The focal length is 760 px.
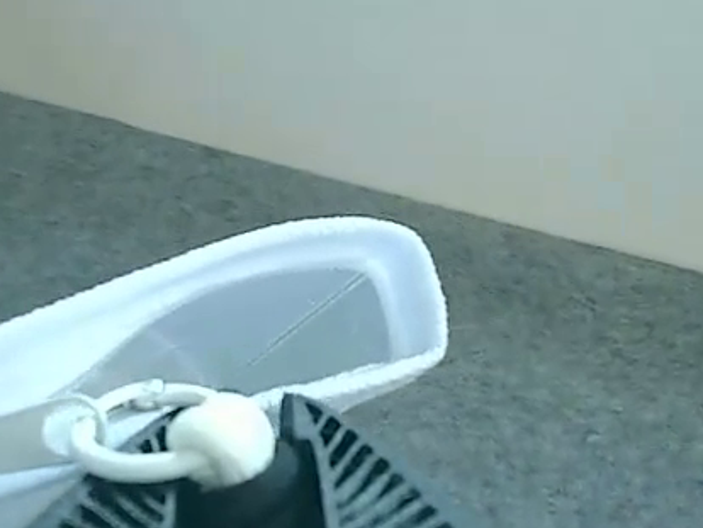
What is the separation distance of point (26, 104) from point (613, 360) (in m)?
0.442

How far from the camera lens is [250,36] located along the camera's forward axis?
1.531ft

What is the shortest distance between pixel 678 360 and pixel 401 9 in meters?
0.240

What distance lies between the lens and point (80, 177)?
0.493 meters

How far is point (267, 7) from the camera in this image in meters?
0.452

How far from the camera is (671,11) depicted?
0.397m

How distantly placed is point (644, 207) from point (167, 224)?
0.943ft

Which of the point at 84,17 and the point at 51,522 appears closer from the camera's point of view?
the point at 51,522

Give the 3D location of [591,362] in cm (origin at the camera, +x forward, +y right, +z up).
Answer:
(39.6, 12.2, -5.0)

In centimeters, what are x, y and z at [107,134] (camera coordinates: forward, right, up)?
(53.7, -17.3, 9.2)

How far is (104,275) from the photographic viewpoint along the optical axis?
0.419 metres

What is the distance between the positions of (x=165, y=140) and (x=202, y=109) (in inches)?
1.77

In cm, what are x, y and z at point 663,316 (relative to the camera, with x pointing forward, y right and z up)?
(43.0, 17.1, -2.9)

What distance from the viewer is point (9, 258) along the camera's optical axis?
423 millimetres

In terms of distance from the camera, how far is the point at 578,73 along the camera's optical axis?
1.410 ft

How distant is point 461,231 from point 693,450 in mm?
184

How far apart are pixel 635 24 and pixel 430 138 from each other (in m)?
0.131

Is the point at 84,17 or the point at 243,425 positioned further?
the point at 84,17

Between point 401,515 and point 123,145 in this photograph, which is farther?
point 123,145

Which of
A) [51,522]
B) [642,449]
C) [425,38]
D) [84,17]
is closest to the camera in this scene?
[51,522]

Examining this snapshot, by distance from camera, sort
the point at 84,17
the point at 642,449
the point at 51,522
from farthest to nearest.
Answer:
the point at 84,17 → the point at 642,449 → the point at 51,522

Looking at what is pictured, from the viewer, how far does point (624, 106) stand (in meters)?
0.434

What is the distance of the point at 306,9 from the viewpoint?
44.6cm
